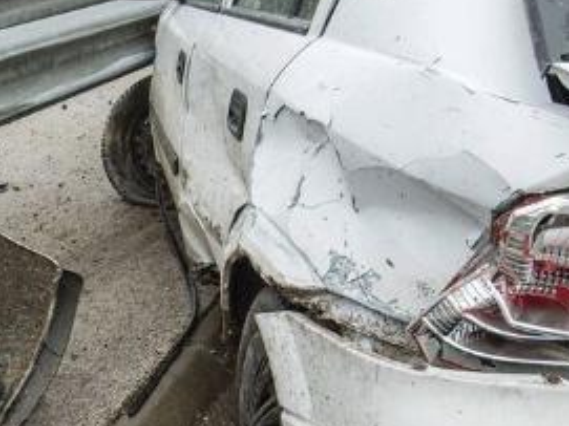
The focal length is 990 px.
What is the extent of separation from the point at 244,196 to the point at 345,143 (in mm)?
580

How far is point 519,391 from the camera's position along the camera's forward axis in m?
1.66

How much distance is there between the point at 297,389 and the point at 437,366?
339 millimetres

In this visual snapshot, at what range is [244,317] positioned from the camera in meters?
2.52

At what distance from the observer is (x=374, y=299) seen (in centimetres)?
183

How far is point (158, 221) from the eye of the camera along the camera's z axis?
185 inches

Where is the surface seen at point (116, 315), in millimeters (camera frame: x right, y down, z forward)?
(-634, 389, 3705)

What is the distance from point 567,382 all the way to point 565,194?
296mm

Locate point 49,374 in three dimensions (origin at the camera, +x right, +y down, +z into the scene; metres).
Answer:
(-0.68, 0.47, 2.81)

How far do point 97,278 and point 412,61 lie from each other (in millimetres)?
2318

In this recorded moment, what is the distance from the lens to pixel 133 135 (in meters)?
4.76

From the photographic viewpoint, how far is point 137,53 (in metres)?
4.37

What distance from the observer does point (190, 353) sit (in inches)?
136

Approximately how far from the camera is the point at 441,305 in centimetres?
174

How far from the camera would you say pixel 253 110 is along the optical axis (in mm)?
2570

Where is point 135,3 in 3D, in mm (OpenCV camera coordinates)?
(-678, -948, 4504)

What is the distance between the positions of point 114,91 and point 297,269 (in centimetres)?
554

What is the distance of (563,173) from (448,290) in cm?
26
